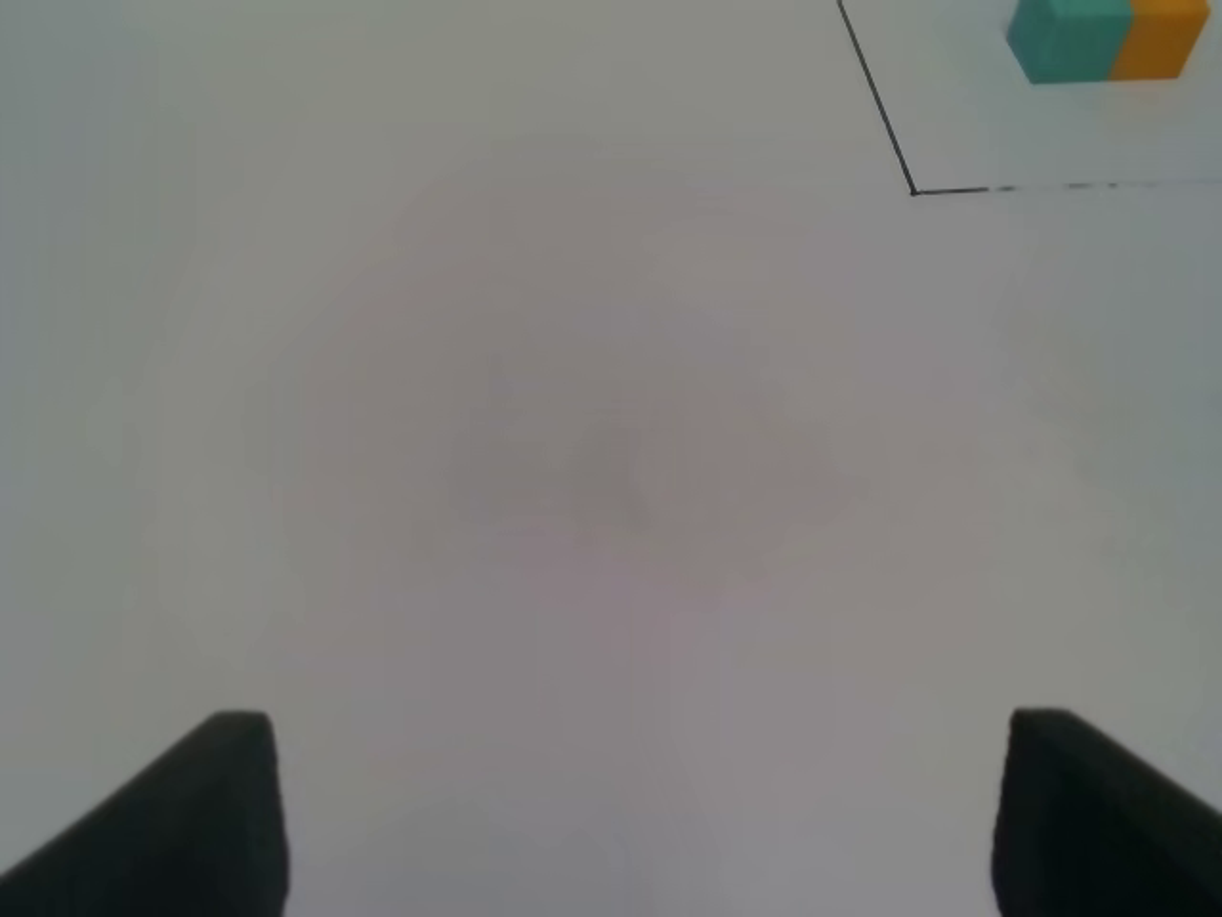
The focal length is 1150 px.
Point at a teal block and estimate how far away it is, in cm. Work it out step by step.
Position in the image: (1062, 39)
Endpoints: (1009, 42), (1123, 42)
Apparent span = 1123 − 1009 = 114 px
Actual span ≈ 5.3 cm
Distance from the camera = focal length × actual span / apparent span = 1150 × 5.3 / 114 = 53.5 cm
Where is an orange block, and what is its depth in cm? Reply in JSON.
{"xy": [1165, 29], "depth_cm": 54.0}
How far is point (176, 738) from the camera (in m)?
0.35
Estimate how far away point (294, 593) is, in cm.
37.8
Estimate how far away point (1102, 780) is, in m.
0.11
